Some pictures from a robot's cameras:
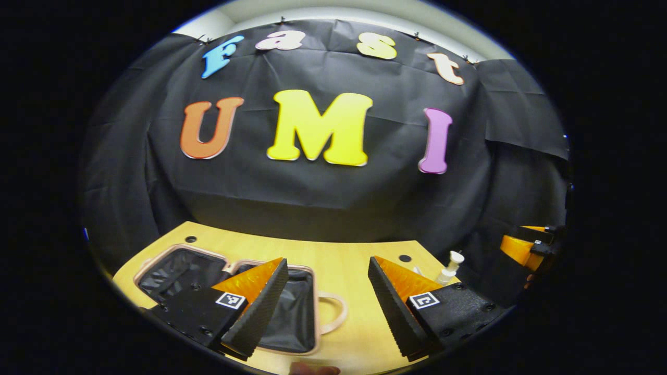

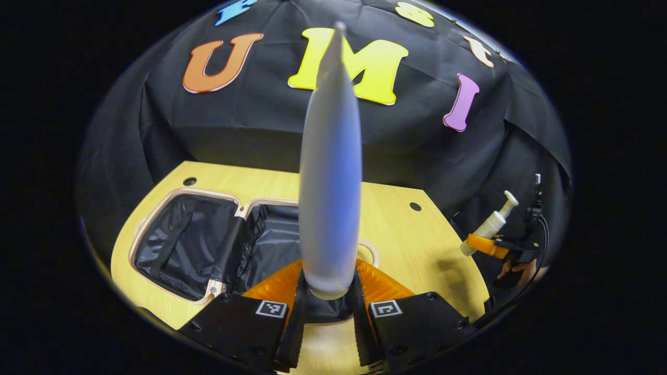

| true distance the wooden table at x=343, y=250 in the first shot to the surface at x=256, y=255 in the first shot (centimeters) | 30.4 |
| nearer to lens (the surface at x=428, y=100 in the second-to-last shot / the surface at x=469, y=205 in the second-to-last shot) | surface at x=428, y=100 in the second-to-last shot |
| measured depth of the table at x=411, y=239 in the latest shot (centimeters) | 41.7 |
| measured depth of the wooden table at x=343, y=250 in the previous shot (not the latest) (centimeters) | 55.6 |
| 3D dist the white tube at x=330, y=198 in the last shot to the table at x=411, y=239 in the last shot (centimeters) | 44.7 |
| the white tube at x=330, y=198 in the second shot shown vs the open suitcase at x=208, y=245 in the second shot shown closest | white tube |
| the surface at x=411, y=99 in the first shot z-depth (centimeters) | 49.0 |
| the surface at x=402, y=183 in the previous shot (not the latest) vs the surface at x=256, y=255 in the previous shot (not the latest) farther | surface at x=402, y=183 in the previous shot (not the latest) |
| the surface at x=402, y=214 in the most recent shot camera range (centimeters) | 51.2 |
